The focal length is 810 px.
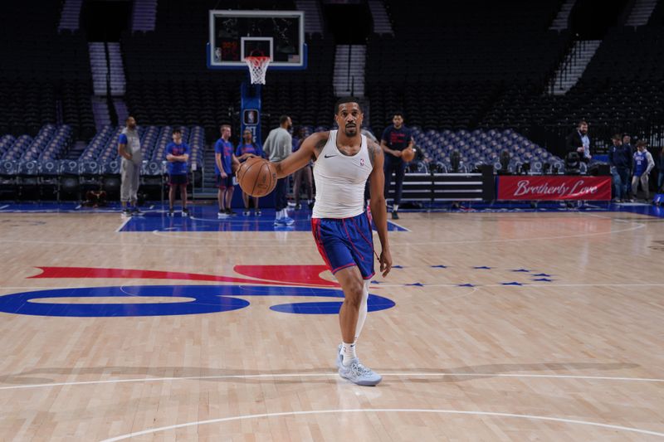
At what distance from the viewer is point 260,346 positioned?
5078mm

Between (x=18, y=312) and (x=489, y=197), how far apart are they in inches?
468

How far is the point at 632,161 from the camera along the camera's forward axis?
17.8 metres

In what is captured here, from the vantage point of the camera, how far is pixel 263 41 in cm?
1684

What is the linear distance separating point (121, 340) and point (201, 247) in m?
4.92

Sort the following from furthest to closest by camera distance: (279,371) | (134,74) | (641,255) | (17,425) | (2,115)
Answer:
(134,74)
(2,115)
(641,255)
(279,371)
(17,425)

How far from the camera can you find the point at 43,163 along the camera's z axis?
62.3ft

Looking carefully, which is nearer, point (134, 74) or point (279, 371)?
point (279, 371)

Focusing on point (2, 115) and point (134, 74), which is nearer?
point (2, 115)

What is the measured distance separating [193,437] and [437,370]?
1609 mm

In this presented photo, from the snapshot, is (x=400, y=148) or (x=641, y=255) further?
(x=400, y=148)

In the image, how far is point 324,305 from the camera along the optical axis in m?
6.44

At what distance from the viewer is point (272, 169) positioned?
4.42m

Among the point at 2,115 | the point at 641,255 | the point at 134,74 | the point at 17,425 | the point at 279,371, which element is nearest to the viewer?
the point at 17,425

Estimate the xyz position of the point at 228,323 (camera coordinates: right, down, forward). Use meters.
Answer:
(-0.73, 0.73, 5.73)

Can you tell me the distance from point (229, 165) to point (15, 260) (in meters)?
5.38

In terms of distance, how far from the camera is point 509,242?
35.6ft

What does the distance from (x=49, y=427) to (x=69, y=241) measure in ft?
24.8

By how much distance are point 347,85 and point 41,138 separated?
11.4 m

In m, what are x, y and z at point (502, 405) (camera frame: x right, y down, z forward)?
(0.81, 0.87, 3.84)

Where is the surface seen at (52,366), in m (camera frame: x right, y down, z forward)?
(-1.56, 0.81, 4.52)

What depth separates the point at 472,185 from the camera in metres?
16.4

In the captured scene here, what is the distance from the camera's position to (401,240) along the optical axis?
10.9 meters
